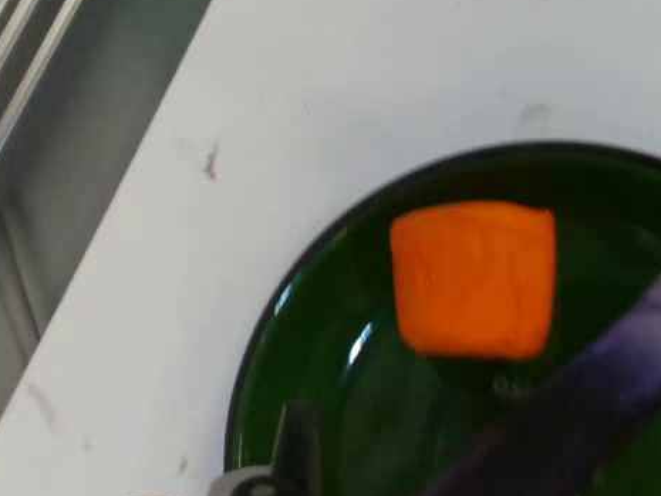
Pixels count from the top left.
Prompt: Can you tell how far the eggplant seen at (602, 390) is from the camera, in cm? No need to be exact.
Response: 28

Prompt: In the actual world, the eggplant seen at (602, 390) is how far from the orange block seen at (475, 280), in cm? No need to be exact.
Response: 6

Prompt: What's the length of the vector from the green plate seen at (303, 360) to the spot at pixel (597, 280), in cm? No need to be exact.
Response: 12

Prompt: Distance from camera to the orange block seen at (475, 280): does it exceed 70 centimeters?
Response: No

Prompt: Tell which is farther away: the spot at pixel (189, 127) or the spot at pixel (61, 80).
Response: spot at pixel (61, 80)

Prompt: Has the green plate seen at (303, 360) got more than 70 centimeters of space between it and the camera?
Response: No

